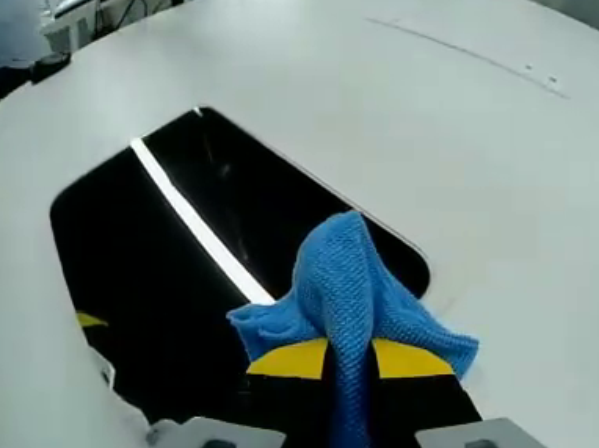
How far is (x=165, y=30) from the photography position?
46.0 cm

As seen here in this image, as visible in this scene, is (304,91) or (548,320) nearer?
(548,320)

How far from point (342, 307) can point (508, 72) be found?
1.090 ft

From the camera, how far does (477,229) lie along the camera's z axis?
165 millimetres

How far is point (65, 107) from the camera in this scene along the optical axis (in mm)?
324

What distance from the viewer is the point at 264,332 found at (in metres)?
0.122

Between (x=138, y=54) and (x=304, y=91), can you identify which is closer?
(x=304, y=91)

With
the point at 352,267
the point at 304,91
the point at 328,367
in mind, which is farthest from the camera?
the point at 304,91

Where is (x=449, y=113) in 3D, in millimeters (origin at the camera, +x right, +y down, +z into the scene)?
(119, -88, 235)

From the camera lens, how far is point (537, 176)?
184mm

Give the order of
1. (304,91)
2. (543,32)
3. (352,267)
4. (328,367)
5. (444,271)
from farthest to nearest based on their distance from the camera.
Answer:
(543,32), (304,91), (444,271), (352,267), (328,367)

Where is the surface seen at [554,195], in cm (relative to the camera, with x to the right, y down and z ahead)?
(16.9, -1.6, 17.3)

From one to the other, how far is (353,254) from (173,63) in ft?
1.142

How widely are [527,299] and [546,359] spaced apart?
3.4 centimetres

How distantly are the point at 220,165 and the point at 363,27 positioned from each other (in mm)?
301

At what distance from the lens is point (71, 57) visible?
0.479 metres

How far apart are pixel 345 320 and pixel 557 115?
28.7 cm

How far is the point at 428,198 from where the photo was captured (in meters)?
0.183

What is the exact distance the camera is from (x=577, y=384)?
101 millimetres

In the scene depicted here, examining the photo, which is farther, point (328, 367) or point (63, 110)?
point (63, 110)

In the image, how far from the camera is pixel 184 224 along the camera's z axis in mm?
182

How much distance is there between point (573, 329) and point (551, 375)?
0.096ft

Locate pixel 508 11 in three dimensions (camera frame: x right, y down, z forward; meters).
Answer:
(0.415, -0.424, 0.465)
